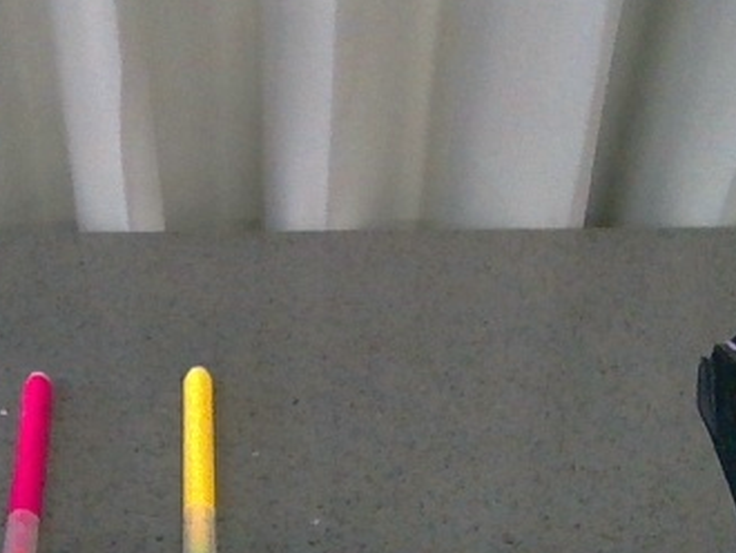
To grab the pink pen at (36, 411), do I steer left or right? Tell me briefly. Going by the photo, left.
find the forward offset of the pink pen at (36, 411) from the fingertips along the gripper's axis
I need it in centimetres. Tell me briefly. 26.9 cm forward.
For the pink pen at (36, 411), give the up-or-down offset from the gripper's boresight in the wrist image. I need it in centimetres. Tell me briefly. 28.6 cm down relative to the gripper axis.
